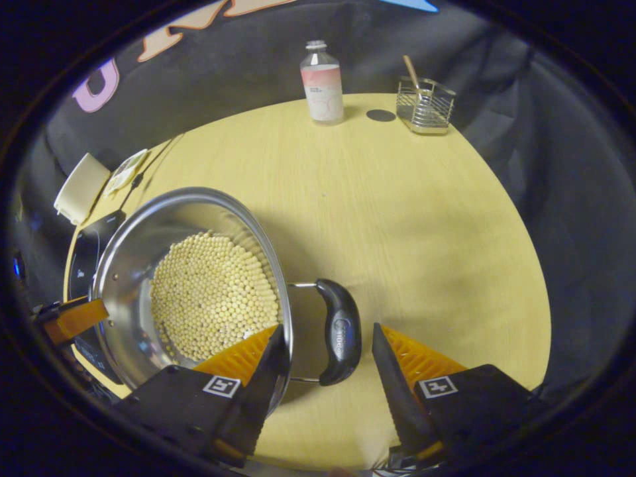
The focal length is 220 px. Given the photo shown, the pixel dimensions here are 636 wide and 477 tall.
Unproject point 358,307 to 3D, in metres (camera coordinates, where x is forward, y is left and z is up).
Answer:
(0.189, -0.037, -0.074)

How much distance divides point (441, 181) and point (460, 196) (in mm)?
35

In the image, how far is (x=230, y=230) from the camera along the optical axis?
0.22 metres

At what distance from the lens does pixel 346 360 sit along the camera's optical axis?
0.373ft

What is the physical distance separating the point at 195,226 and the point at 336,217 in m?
0.17

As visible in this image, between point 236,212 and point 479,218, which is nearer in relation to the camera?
point 236,212

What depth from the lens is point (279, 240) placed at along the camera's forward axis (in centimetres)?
23.7

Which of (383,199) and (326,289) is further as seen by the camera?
(383,199)

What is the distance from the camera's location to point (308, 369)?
0.547ft

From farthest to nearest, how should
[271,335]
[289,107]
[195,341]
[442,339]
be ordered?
[289,107]
[195,341]
[442,339]
[271,335]

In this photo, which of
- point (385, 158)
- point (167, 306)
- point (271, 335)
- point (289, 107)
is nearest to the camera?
point (271, 335)

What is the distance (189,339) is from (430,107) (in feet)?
1.64

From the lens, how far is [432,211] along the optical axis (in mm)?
227

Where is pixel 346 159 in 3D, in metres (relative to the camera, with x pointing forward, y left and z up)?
(0.286, -0.040, 0.129)

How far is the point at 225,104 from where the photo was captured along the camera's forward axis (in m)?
0.40

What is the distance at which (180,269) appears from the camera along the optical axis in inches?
9.10

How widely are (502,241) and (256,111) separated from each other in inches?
22.67

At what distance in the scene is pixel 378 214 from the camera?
23.5 centimetres

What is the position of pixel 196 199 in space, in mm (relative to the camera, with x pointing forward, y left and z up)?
(189, 124, 45)

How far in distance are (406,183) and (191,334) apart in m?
0.34

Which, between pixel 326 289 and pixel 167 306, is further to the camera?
pixel 167 306

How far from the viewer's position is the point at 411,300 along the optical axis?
0.18m

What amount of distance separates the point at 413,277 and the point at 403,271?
12 millimetres
